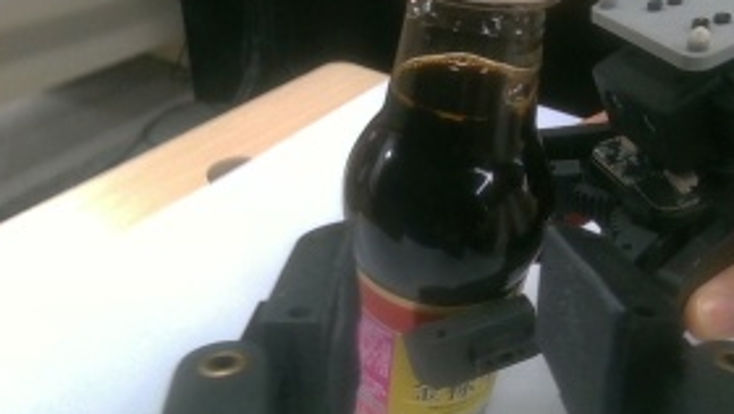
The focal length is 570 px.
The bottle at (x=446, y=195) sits 0.151 metres from the camera.
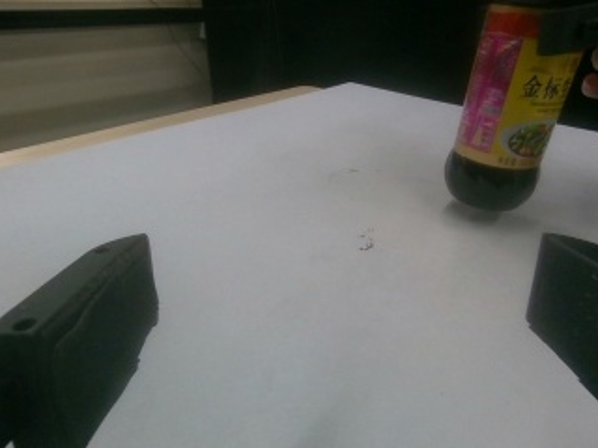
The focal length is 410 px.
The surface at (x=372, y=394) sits 0.180 metres from the camera.
